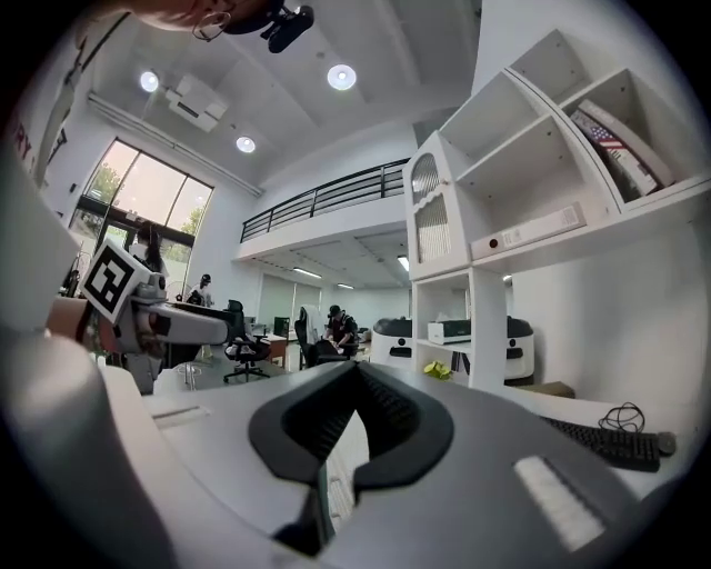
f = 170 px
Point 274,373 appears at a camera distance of 2.31 meters.
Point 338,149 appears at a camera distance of 3.41 meters.
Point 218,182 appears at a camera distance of 3.68 meters.
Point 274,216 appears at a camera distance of 3.98 meters.
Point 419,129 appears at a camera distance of 2.80 meters.
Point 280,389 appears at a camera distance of 0.07 meters.
